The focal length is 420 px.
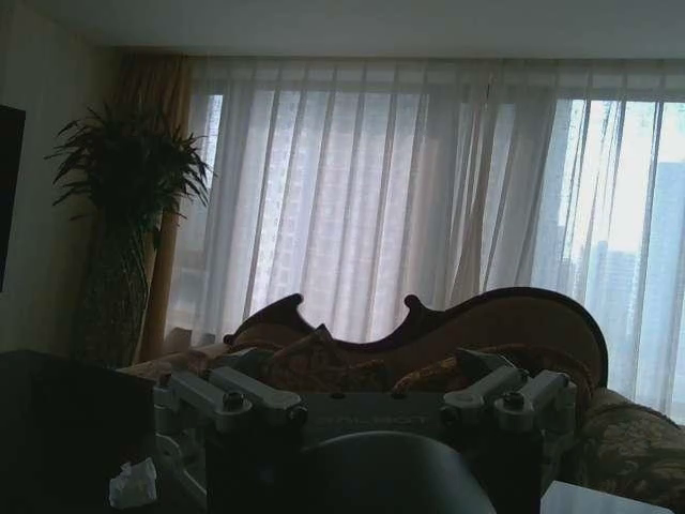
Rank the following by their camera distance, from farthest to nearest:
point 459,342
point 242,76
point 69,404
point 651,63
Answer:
point 242,76
point 651,63
point 459,342
point 69,404

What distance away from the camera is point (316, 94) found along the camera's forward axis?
8.795 ft

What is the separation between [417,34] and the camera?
6.920ft

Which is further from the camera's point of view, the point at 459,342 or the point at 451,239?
the point at 451,239

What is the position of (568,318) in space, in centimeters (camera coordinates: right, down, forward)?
(93.7, 23.5, 168.7)

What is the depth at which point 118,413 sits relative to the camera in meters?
0.635

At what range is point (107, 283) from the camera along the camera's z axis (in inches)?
83.32

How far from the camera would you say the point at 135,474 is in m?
0.426

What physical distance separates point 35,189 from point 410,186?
2.230 meters

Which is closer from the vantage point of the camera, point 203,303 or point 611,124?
point 611,124

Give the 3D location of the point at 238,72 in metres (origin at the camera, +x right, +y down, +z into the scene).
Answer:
(-0.676, -1.279, 2.829)

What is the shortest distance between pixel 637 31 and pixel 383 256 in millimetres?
1601

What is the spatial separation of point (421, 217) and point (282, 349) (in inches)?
47.99

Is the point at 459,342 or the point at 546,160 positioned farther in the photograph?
the point at 546,160

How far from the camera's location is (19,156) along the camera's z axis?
212.1cm

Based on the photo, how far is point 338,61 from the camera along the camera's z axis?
104.25 inches

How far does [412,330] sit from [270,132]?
5.393 ft

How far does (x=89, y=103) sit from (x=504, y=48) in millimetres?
2544

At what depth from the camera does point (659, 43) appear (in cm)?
192.5

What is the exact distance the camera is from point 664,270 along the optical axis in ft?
7.091

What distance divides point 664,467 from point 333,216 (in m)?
1.980

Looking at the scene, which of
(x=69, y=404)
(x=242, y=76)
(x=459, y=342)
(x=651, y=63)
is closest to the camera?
(x=69, y=404)

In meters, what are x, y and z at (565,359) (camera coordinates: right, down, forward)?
(0.816, 0.353, 1.489)
